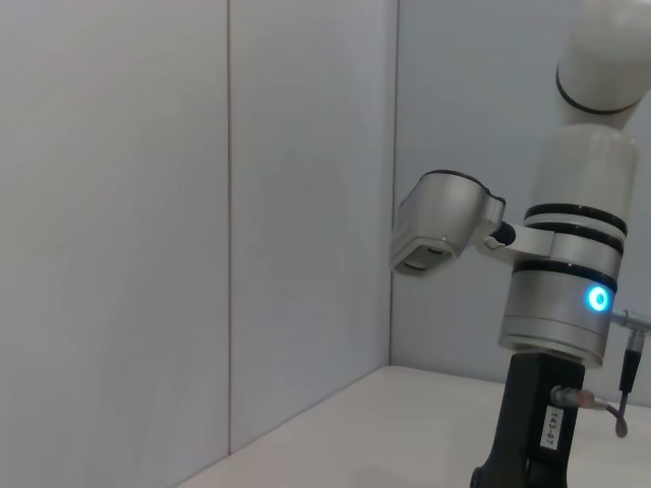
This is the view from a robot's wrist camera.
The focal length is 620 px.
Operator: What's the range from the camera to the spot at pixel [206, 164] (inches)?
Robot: around 22 inches
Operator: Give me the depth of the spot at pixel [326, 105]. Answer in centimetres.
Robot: around 74 centimetres
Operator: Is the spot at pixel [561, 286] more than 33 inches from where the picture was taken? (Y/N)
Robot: N
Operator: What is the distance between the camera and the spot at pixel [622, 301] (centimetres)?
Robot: around 80 centimetres
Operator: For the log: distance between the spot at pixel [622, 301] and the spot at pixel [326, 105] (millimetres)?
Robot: around 454 millimetres
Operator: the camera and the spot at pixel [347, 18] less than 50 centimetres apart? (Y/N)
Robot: N
